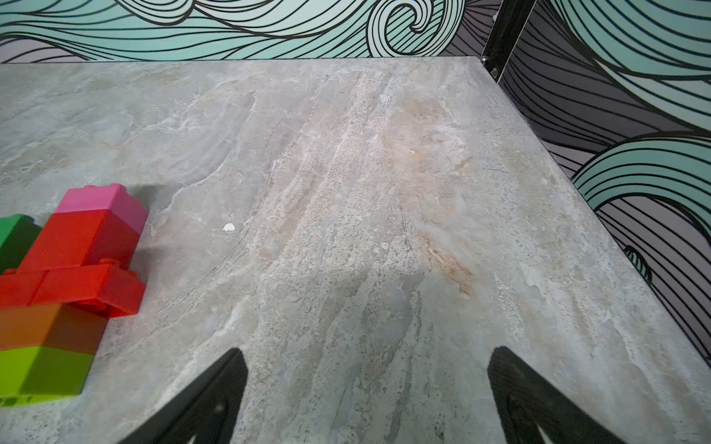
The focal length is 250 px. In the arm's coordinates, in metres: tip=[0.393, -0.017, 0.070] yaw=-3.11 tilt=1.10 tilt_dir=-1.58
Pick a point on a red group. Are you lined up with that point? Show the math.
Red group: pixel (77, 269)
Spot straight below the gripper: (355, 380)
Error right in the image ≈ -0.159 m
Error up in the image ≈ 0.045 m
Image right, in the arm's axes = (cos(yaw), sin(yaw)) = (cos(-3.11), sin(-3.11)) = (-1.000, -0.032)
Image up, in the arm's axes = (-sin(yaw), cos(yaw)) = (0.032, -1.000)
Move = error right × image right + error up × image up = -0.159 × (-1.000, -0.032) + 0.045 × (0.032, -1.000) = (0.160, -0.040) m
Target = tip + move = (0.393, -0.017) + (0.160, -0.040) = (0.553, -0.057) m
Length of the move = √(0.160² + (-0.040)²) = 0.165 m
Lined up (within 0.02 m)? 0.165 ≥ 0.02, so no
